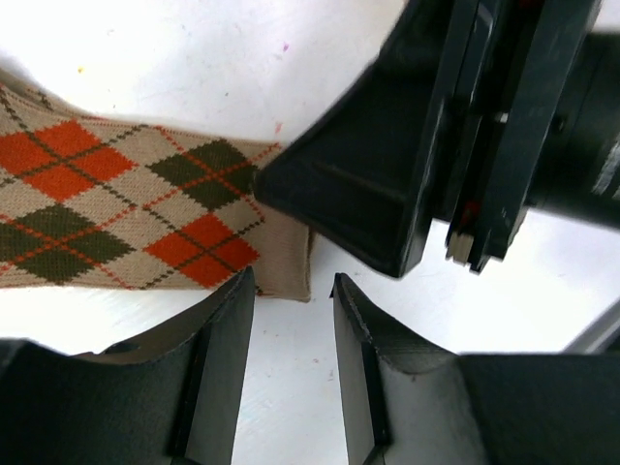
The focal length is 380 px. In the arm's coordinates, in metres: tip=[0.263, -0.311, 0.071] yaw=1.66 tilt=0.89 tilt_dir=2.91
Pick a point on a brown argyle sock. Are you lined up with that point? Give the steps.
Brown argyle sock: at (112, 203)
Where the gripper would land, going straight down: (261, 263)
Offset right in the image ≈ -0.070 m
Offset up in the image ≈ 0.030 m
Image right, in the arm's axes = (cos(yaw), sin(yaw)) = (cos(1.66), sin(1.66)) = (-0.089, 0.996)
Image up, in the arm's axes = (-sin(yaw), cos(yaw)) = (-0.996, -0.089)
Move = offset right × image right + offset up × image up = -0.070 × (-0.089, 0.996) + 0.030 × (-0.996, -0.089) = (-0.024, -0.072) m
Goal = tip + move = (0.263, -0.311) + (-0.024, -0.072) = (0.239, -0.383) m
Distance to move = √((-0.024)² + (-0.072)²) = 0.076 m
Lined up (within 0.02 m)? 0.076 ≥ 0.02, so no
